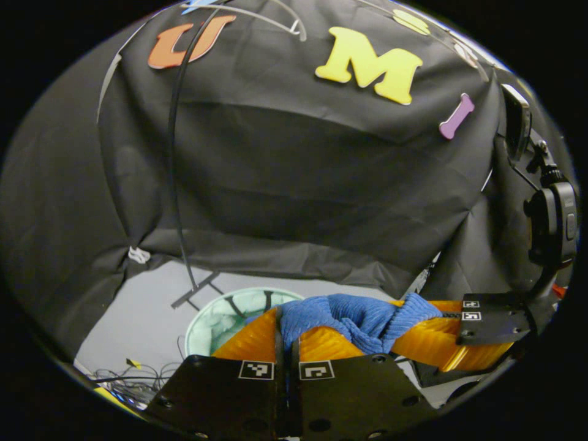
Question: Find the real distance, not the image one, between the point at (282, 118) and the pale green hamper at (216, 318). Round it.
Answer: roughly 59 centimeters

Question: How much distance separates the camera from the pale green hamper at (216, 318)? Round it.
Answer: roughly 36 centimeters

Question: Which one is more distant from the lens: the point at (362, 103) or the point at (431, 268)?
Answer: the point at (431, 268)

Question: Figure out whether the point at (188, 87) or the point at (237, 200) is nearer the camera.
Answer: the point at (188, 87)

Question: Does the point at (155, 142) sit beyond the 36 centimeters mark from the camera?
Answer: yep

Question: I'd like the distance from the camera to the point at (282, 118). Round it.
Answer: roughly 47 centimeters

